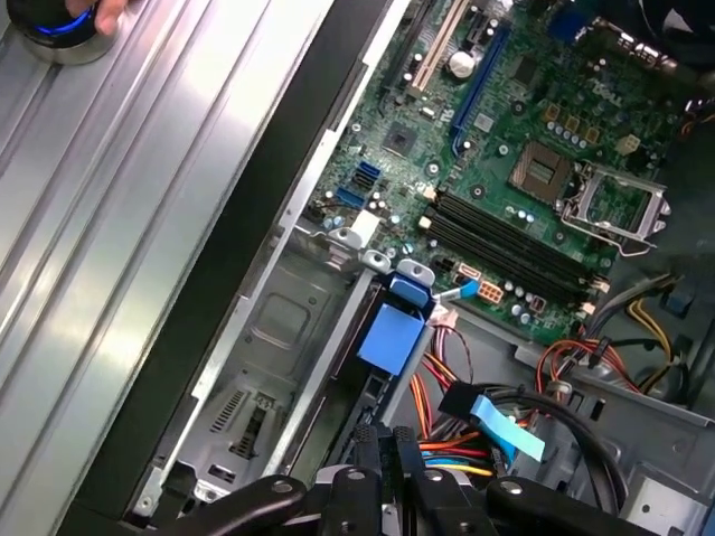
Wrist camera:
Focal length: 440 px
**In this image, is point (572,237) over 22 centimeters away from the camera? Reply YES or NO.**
YES

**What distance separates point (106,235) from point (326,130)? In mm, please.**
Approximately 236 millimeters

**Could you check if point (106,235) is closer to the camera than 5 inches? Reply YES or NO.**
NO

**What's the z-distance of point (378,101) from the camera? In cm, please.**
Approximately 33.5 centimeters

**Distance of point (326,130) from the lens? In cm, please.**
Approximately 18.1 centimeters

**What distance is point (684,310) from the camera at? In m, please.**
Approximately 0.362 meters

